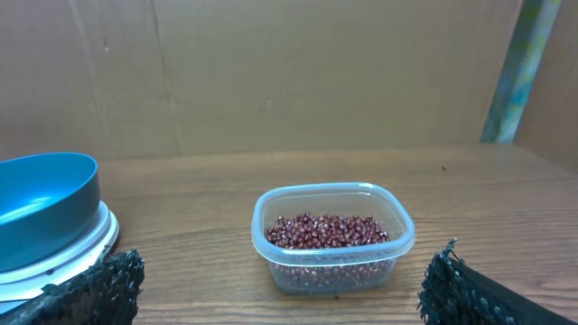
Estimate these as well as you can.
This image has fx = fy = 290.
What is the depth value of the surface at (297, 34)? Reply in plain English.
The picture puts the surface at (297, 34) at a depth of 53.8 centimeters.
Between the surface at (194, 218) and the surface at (219, 84), what's closest to the camera? Reply in plain English.
Looking at the surface at (194, 218) and the surface at (219, 84), the camera sits closer to the surface at (194, 218).
Give the depth of the surface at (51, 56) relative to the camera. Reply in plain English.
The distance from the camera to the surface at (51, 56) is 53.3 centimeters.
Estimate how far from the lens the surface at (557, 221) is. Reply in plain English.
The distance from the camera to the surface at (557, 221) is 39.5 centimeters.
